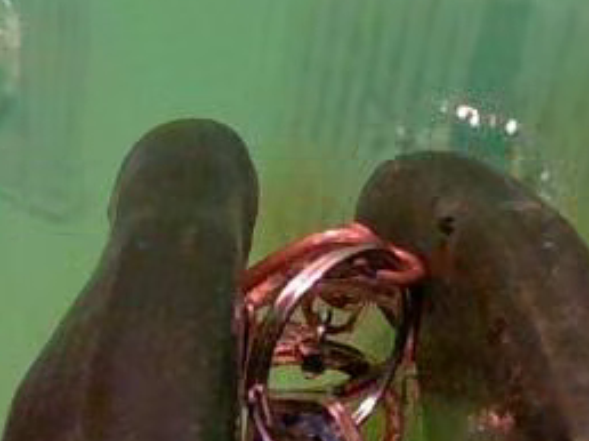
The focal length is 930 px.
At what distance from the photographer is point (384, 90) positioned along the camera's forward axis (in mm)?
122

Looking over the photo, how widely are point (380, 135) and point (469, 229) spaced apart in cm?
3.9

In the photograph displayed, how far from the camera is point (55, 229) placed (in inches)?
6.51

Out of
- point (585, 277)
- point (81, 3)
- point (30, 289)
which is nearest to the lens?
point (585, 277)

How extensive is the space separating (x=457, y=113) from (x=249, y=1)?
3.3 cm

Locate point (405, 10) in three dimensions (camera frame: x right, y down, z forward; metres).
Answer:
(0.014, -0.027, 0.116)

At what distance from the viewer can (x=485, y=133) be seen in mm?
117

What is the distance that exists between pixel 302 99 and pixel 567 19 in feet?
0.126

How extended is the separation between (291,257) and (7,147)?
82 mm

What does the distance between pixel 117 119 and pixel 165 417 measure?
9.3cm

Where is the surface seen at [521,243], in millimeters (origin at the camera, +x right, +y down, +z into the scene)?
(20, 2, 85)

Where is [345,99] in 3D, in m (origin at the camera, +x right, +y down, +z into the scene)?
(0.007, -0.017, 0.125)

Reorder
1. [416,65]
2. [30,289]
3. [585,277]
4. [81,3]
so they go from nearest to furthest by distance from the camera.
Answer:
[585,277] → [416,65] → [81,3] → [30,289]

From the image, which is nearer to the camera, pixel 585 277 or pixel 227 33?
pixel 585 277

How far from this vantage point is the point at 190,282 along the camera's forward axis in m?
0.072

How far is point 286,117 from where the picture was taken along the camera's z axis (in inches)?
5.18

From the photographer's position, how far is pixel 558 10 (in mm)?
106

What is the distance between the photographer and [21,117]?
0.521 feet

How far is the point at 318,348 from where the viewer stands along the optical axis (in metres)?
0.108

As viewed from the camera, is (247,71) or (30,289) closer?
(247,71)

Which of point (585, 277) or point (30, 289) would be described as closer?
point (585, 277)

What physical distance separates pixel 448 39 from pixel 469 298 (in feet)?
0.144

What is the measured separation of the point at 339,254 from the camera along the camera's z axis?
0.101 metres
